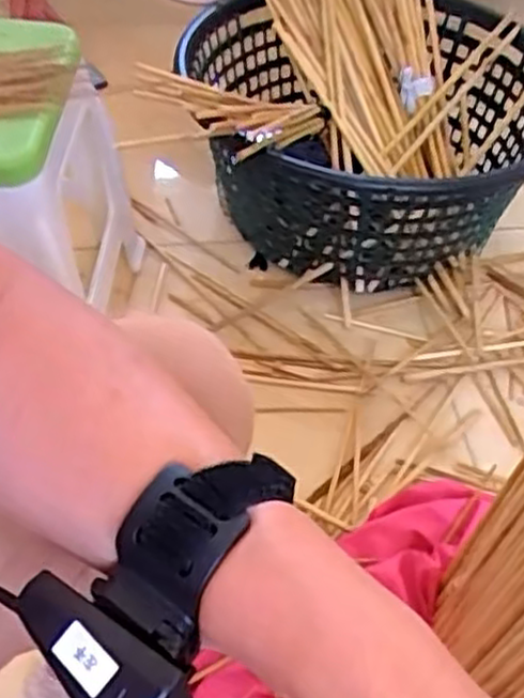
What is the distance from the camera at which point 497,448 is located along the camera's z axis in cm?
90.2

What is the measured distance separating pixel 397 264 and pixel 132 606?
802 mm

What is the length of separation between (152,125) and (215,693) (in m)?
0.617

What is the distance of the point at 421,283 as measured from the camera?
1.041m

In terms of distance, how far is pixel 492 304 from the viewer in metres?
1.092

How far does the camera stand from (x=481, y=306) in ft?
3.598

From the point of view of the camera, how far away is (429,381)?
963mm

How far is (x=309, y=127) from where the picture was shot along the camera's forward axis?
3.416ft

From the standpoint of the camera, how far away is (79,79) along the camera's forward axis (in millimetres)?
776

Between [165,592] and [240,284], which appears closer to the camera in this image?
[165,592]

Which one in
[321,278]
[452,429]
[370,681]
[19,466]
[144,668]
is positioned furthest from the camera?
[321,278]

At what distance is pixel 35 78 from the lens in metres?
0.747

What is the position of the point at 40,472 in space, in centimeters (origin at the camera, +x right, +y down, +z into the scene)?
(-7.7, 4.3, 27.8)

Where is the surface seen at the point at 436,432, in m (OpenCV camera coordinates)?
(0.204, 0.097, 0.908)

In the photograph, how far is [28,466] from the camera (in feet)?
0.917

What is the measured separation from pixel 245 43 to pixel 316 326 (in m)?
0.432

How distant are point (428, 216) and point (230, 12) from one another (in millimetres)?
414

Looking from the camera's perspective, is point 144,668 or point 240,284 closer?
point 144,668

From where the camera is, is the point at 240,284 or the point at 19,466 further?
the point at 240,284

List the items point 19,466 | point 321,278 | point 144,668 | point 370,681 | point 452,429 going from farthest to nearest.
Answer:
1. point 321,278
2. point 452,429
3. point 19,466
4. point 144,668
5. point 370,681

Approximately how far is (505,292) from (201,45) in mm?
539

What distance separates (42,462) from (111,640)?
0.214 feet

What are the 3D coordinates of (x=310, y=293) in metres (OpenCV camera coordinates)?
(0.066, -0.074, 1.047)
